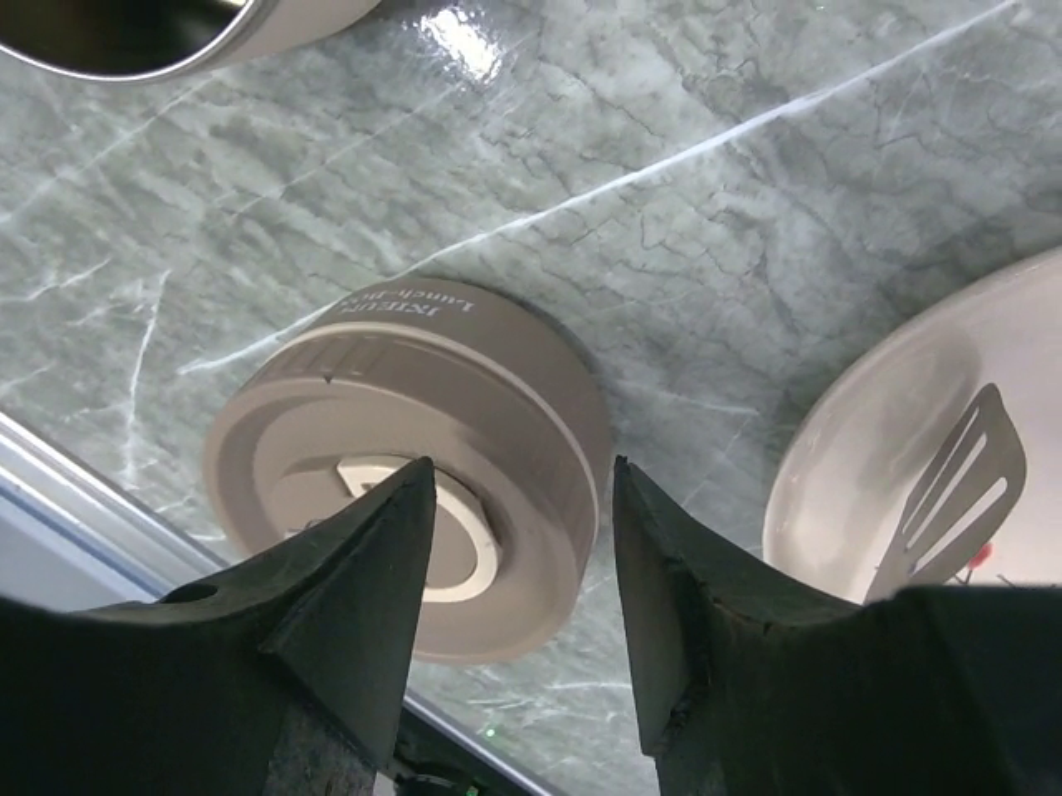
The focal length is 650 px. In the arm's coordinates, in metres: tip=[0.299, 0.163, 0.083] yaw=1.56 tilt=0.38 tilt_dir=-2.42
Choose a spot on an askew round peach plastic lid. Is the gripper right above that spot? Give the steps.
Askew round peach plastic lid: at (437, 368)
Going straight down, the gripper lands at: (551, 406)
Error right in the image ~ -0.027 m
Error up in the image ~ 0.012 m
Image right, in the arm's axes = (cos(yaw), sin(yaw)) = (cos(1.56), sin(1.56)) = (0.011, 1.000)
Image up, in the arm's axes = (-sin(yaw), cos(yaw)) = (-1.000, 0.011)
Move = error right * image right + error up * image up = -0.027 * (0.011, 1.000) + 0.012 * (-1.000, 0.011) = (-0.012, -0.027) m
Goal = tip + move = (0.299, 0.163) + (-0.012, -0.027) = (0.287, 0.136) m
Distance to move = sqrt((-0.012)**2 + (-0.027)**2) = 0.030 m
Lined up (within 0.02 m)? 0.030 >= 0.02, so no
